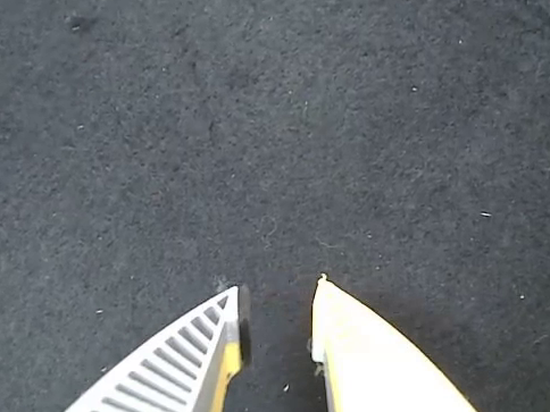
depth check: pixel (140, 362) vs pixel (108, 191), which is farther
Answer: Pixel (108, 191).
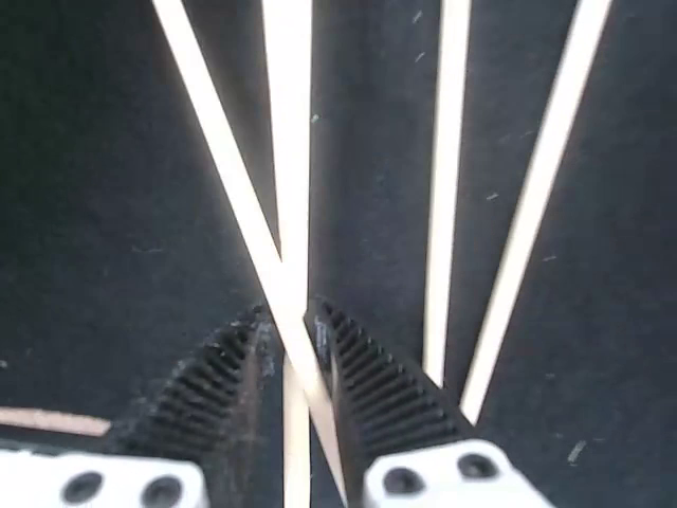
depth check: pixel (568, 206) vs pixel (257, 77), which is farther
Answer: Pixel (568, 206).
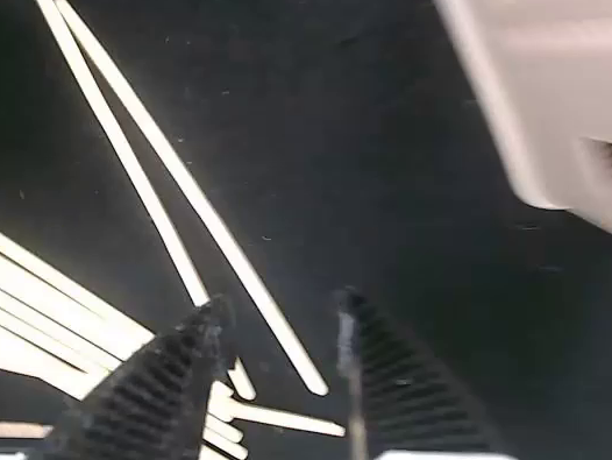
depth check: pixel (332, 135) vs pixel (319, 372), which is farther
Answer: Pixel (319, 372).
